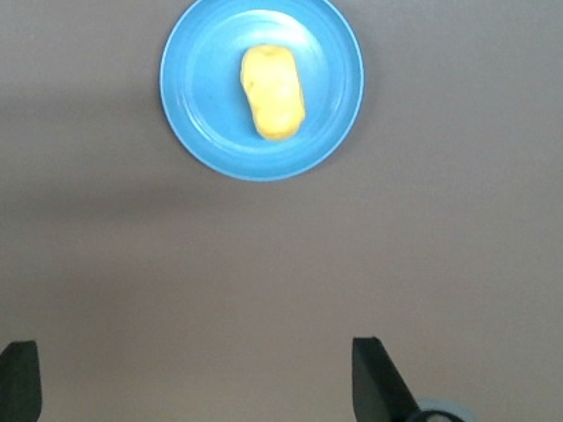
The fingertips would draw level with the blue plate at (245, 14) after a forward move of 37.6 centimetres.
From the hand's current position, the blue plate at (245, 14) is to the right.
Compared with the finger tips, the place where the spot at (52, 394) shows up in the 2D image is lower.
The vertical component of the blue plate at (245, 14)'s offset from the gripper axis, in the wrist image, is 15.4 centimetres up.
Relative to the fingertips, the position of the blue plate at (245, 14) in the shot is higher.
